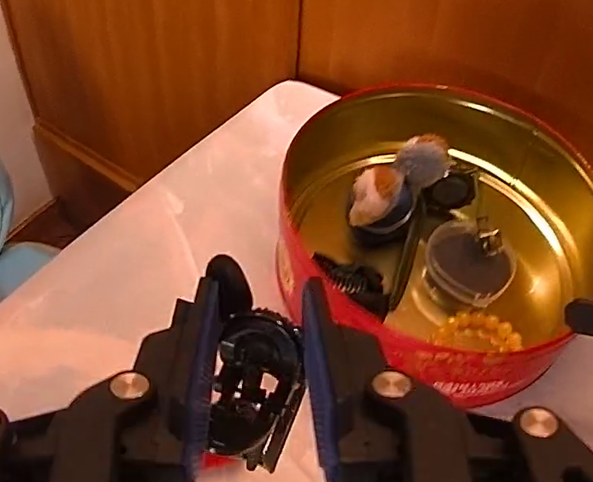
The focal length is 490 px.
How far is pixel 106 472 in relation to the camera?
59 millimetres

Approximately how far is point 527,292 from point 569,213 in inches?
3.44

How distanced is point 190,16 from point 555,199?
49.9 cm

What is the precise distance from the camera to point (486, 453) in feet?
0.23

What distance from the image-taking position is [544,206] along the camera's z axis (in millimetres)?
424

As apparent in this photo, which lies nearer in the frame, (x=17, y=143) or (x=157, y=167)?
(x=157, y=167)

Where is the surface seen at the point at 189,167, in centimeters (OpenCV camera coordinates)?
(-10.1, -6.8, 45.0)

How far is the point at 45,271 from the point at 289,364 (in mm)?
311

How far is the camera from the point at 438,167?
35.8cm

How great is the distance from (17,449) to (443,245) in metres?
0.35

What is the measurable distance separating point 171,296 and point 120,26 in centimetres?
52.4

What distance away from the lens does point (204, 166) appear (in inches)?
17.83

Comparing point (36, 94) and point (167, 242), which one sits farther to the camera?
point (36, 94)

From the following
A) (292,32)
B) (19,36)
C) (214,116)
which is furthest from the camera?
(19,36)

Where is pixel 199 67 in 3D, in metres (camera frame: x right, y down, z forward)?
(-0.135, -0.243, 0.642)

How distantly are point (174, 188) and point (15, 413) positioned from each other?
242 mm

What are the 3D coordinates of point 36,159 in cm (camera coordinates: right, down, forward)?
(-69.5, -20.4, 115.9)

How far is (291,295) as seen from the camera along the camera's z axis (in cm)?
33.5

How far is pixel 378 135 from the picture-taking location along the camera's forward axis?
17.53 inches

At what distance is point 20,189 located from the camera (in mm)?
1155

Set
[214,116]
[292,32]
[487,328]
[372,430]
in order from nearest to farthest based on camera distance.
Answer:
[372,430], [487,328], [292,32], [214,116]

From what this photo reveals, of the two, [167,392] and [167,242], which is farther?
[167,242]

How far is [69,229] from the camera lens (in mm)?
1353
